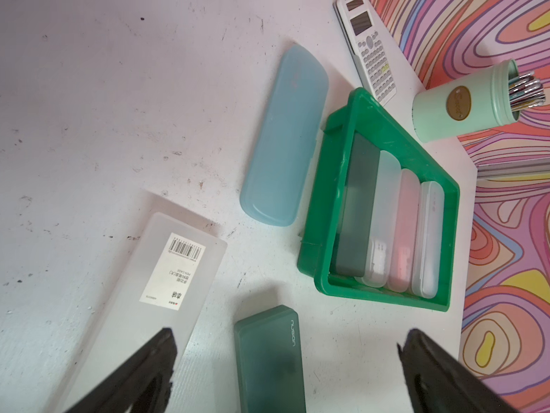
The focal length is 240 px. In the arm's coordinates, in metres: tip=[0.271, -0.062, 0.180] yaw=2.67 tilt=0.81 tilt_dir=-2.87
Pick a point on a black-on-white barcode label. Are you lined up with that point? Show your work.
Black-on-white barcode label: at (175, 268)
Where the gripper would land if it went straight down: (188, 275)
Gap right in the picture ≈ -0.011 m
Gap up in the picture ≈ 0.007 m
Picture right, in the arm's axes = (cos(yaw), sin(yaw)) = (cos(2.67), sin(2.67)) = (-0.891, 0.454)
Picture up, in the arm's axes = (-sin(yaw), cos(yaw)) = (-0.454, -0.891)
Move = gap right × picture right + gap up × picture up = -0.011 × (-0.891, 0.454) + 0.007 × (-0.454, -0.891) = (0.007, -0.011) m
Target = tip + move = (0.271, -0.062) + (0.007, -0.011) = (0.278, -0.073) m
Distance to move = √(0.007² + (-0.011)²) = 0.013 m
Lined up (within 0.02 m)? 0.013 < 0.02, so yes
